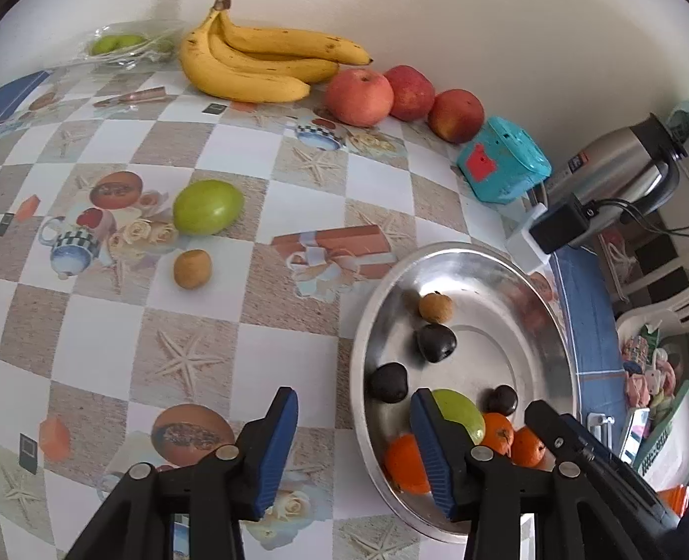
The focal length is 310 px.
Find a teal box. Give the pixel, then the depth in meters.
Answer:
[502, 161], 0.283 meters

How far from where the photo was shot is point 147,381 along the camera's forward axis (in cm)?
15.0

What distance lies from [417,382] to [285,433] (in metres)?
0.137

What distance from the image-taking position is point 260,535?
129 millimetres

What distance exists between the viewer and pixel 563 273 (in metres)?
0.346

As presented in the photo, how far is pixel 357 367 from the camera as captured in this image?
0.165 meters

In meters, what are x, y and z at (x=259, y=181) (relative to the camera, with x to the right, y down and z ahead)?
(-0.070, -0.082, 0.237)

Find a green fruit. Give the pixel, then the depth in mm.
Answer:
[208,206], 180 mm

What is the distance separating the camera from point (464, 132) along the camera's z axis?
0.349m

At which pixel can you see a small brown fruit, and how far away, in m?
(192, 269), 0.170 m

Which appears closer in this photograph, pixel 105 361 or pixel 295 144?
pixel 105 361

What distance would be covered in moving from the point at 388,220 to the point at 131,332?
0.719 feet

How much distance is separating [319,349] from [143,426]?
126 millimetres

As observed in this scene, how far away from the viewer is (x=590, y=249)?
0.432 metres

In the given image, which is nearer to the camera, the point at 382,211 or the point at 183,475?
the point at 183,475

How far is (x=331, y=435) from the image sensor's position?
17.3 centimetres

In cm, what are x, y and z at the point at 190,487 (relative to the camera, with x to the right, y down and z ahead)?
(-4.3, 5.5, 6.1)

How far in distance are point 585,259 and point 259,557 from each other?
1.916 feet

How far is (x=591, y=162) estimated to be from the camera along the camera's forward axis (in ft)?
1.025

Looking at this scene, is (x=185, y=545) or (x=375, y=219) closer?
(x=185, y=545)
